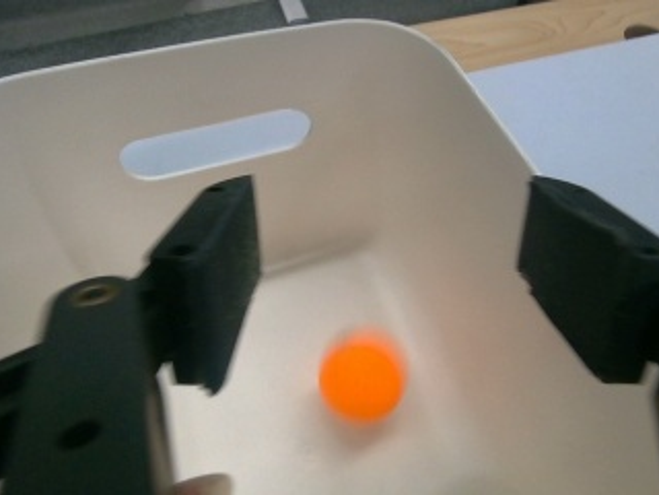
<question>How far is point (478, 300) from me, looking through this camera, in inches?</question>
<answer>7.5 in</answer>
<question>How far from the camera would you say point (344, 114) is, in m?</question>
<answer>0.206 m</answer>
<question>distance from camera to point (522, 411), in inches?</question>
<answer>7.2 in</answer>
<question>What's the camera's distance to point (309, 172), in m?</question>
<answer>0.231 m</answer>
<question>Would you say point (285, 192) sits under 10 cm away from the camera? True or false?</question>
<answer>False</answer>
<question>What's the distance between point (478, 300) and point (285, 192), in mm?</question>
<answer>112 mm</answer>
